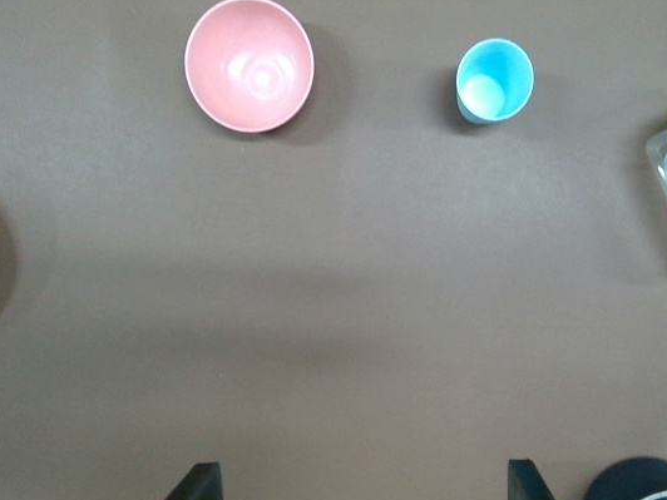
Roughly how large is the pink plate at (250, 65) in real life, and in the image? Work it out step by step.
True size ≈ 13.9 cm
Edge pixels: (204, 109), (295, 18)
Size in pixels = √((295 - 204)² + (109 - 18)²) = 129 px
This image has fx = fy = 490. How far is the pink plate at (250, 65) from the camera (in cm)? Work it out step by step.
Distance = focal length · true size / size in pixels = 490 · 13.9 / 129 = 52.8 cm
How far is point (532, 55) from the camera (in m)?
0.55
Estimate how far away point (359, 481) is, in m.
0.63
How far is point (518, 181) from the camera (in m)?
0.57
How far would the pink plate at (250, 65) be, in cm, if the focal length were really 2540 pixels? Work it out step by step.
Distance = focal length · true size / size in pixels = 2540 · 13.9 / 129 = 273.7 cm
